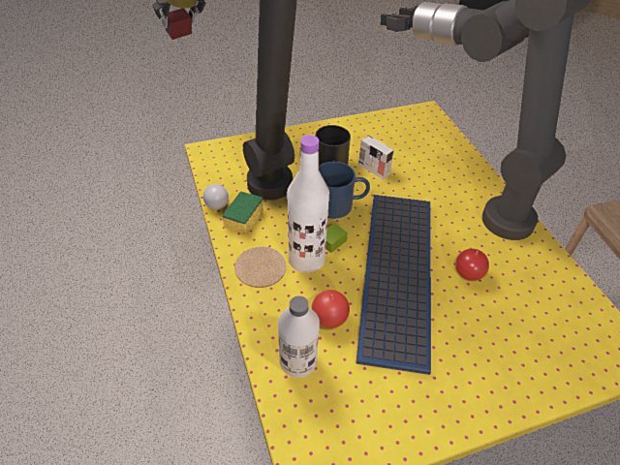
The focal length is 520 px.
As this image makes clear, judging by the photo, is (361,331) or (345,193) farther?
(345,193)

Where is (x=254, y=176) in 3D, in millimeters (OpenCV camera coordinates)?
(-128, -128, 1195)

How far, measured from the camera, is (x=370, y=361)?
2.956ft

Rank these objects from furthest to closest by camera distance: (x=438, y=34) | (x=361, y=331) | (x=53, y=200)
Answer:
(x=53, y=200) → (x=438, y=34) → (x=361, y=331)

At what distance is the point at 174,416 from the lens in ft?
5.262

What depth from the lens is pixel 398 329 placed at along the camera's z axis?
94.3cm

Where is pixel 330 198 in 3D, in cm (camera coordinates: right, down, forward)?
(4.5, -7.4, 111.2)

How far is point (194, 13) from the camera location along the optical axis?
4.413ft

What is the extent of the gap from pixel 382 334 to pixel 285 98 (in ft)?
1.588

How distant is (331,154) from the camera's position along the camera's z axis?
3.942 feet

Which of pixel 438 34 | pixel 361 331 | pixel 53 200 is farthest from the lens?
pixel 53 200

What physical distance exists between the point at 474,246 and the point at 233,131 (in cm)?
175.6

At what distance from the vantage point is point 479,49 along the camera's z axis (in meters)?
0.975

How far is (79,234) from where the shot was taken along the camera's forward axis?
2.109 meters

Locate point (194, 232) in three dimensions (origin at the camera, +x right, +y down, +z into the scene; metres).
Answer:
(-0.474, 0.002, 2.130)

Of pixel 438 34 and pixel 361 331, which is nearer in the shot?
pixel 361 331

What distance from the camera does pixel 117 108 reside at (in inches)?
107.30

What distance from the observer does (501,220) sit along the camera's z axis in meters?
1.116

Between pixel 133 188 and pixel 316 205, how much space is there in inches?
63.23

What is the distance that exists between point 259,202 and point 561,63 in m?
0.636

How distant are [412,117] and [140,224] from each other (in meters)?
1.254

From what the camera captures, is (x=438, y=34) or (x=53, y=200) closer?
(x=438, y=34)

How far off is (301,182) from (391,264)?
27.8 centimetres
